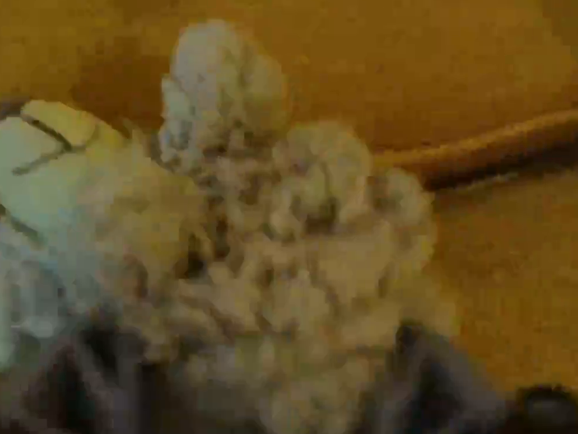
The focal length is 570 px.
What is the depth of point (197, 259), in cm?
9.1
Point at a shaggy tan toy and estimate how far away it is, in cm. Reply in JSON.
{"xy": [250, 242], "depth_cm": 9.1}
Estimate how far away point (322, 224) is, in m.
0.09
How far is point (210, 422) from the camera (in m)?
0.08
